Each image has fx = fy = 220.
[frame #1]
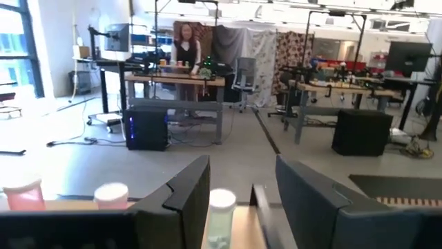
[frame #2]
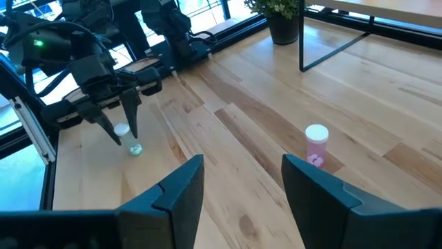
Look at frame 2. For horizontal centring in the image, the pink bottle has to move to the left.
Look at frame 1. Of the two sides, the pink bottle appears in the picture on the left.
